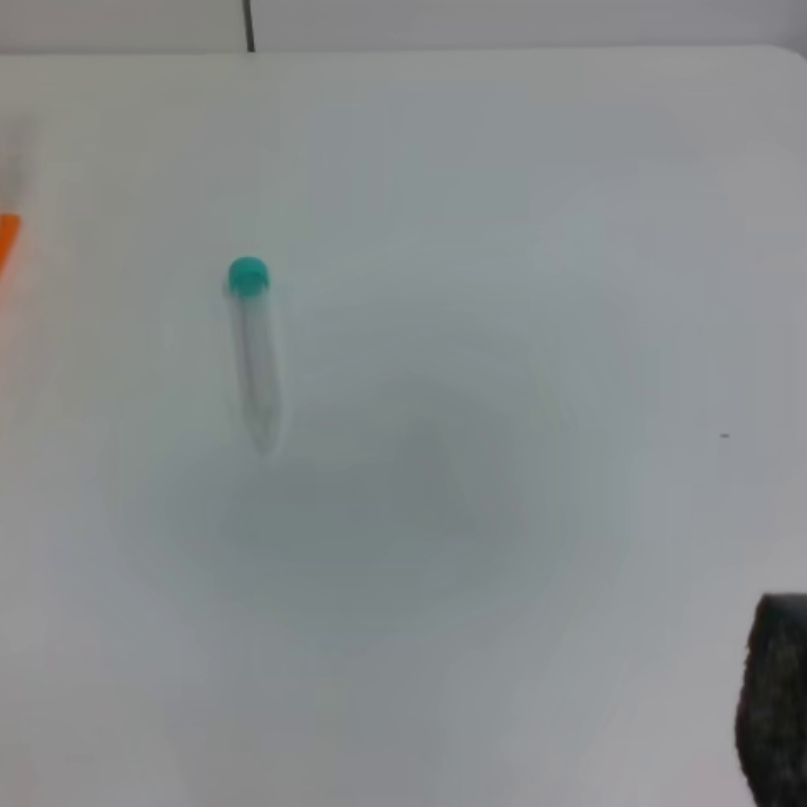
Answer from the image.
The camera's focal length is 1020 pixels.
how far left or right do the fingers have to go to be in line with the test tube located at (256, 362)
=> 0.021 meters to the left
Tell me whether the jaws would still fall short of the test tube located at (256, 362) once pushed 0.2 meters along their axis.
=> yes
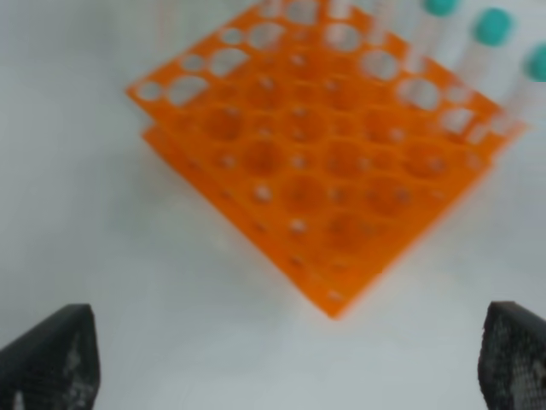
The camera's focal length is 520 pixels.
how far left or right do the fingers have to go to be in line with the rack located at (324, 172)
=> 0.036 meters to the right
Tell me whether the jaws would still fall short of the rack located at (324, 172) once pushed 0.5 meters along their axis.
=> no
